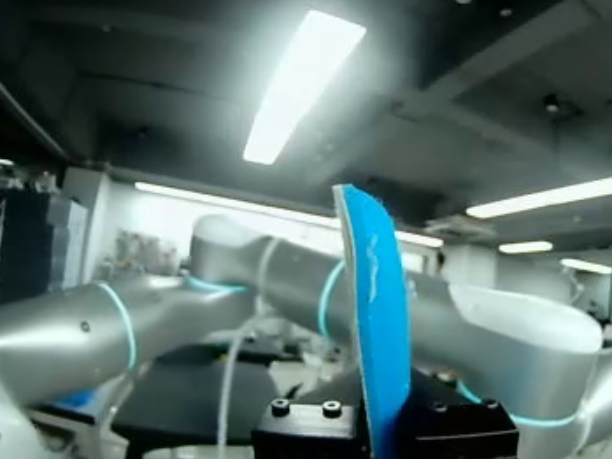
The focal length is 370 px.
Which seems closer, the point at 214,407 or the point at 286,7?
the point at 214,407

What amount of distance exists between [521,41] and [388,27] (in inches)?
43.94

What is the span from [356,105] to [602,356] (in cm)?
383.0

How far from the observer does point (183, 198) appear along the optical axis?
6.501 m

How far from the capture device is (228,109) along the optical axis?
4.565 metres

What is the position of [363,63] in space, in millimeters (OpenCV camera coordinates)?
(459, -1488, 3062)

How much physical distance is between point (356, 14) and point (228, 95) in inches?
82.67

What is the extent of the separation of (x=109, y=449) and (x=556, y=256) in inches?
283.49

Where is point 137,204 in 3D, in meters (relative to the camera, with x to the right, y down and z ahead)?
(-3.100, -0.468, 6.261)

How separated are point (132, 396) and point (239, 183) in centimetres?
533.1

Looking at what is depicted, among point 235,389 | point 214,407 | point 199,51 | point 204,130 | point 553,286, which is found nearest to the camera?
point 214,407

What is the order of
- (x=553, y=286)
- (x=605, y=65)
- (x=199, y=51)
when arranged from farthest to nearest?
(x=553, y=286)
(x=199, y=51)
(x=605, y=65)

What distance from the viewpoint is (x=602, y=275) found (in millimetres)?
5472

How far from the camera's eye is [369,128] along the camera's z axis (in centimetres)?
396.6

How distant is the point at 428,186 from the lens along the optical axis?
19.690ft

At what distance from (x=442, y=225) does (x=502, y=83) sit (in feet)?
12.381

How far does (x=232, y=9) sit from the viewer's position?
2.607 metres

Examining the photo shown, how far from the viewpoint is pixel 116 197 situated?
6.156 m

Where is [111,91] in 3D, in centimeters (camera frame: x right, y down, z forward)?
(-273.8, -182.3, 429.8)

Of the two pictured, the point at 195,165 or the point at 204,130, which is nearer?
the point at 204,130

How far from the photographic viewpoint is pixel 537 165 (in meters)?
4.225

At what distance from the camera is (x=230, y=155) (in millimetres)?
6149
